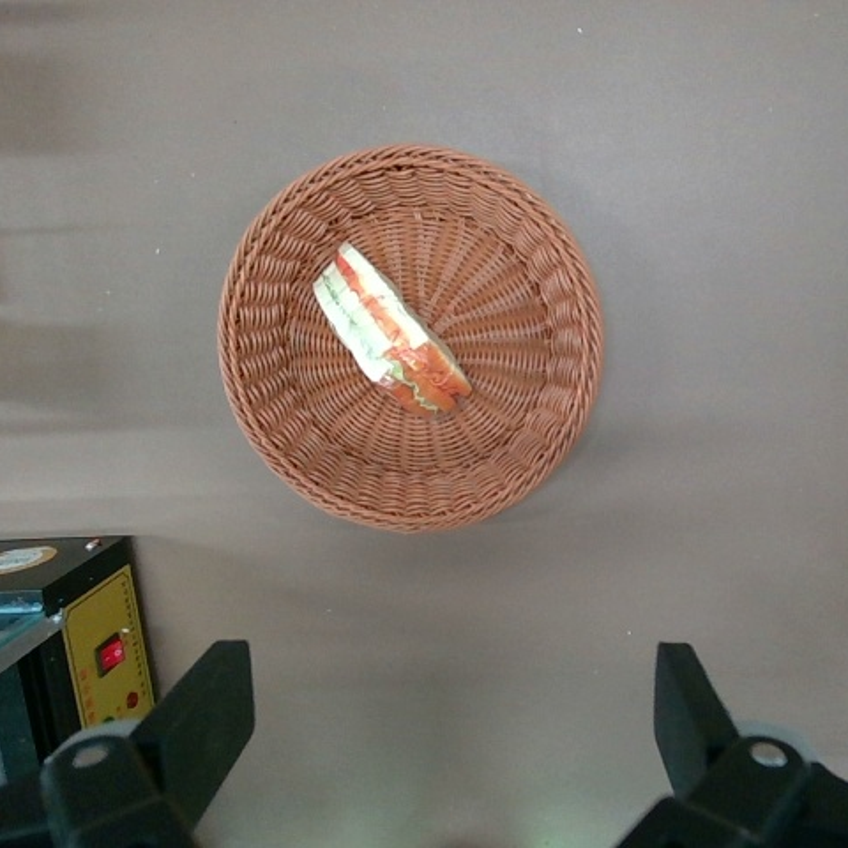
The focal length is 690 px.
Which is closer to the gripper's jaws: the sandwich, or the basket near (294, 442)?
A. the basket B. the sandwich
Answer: B
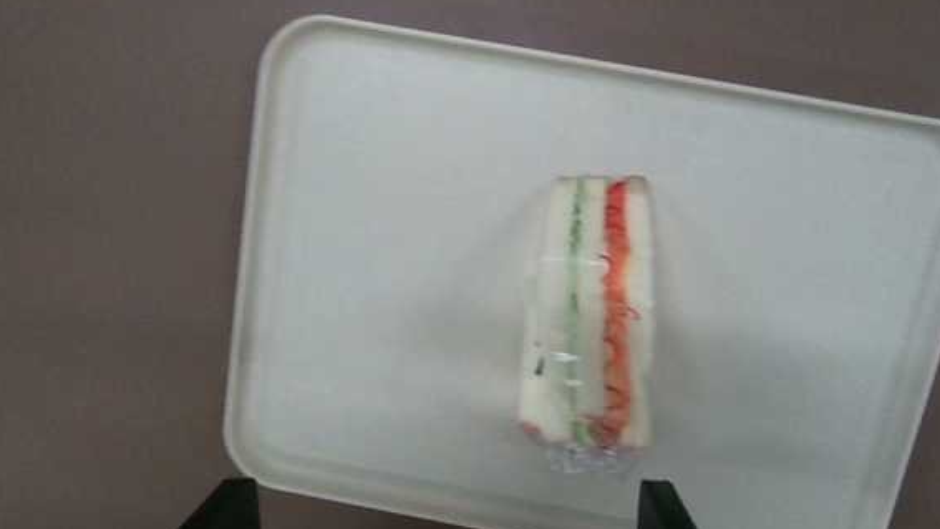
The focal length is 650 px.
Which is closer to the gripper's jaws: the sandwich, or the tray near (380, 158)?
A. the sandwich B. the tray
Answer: A
